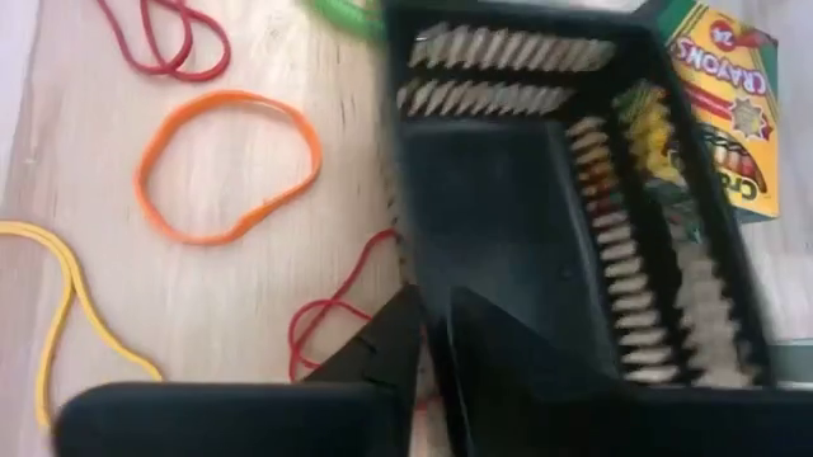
the box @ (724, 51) lateral offset from the jaws: 14.1 centimetres right.
fingertip plane to the box: 11.5 centimetres.
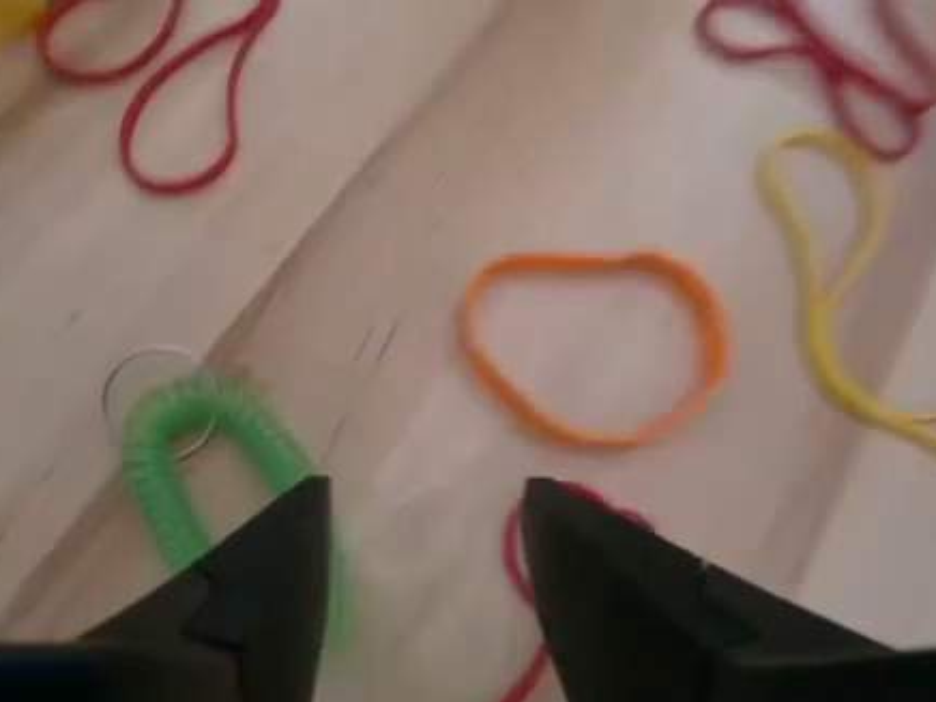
the green coil lateral offset from the jaws: 4.6 centimetres left.
fingertip plane to the green coil: 4.3 centimetres.
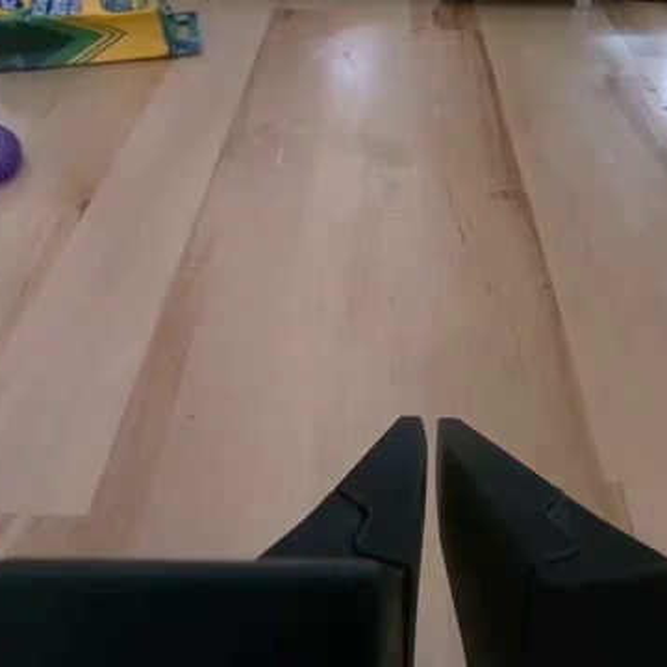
the yellow-and-green crayon box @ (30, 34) lateral offset from the jaws: 20.1 centimetres left.
fingertip plane to the yellow-and-green crayon box: 26.2 centimetres.
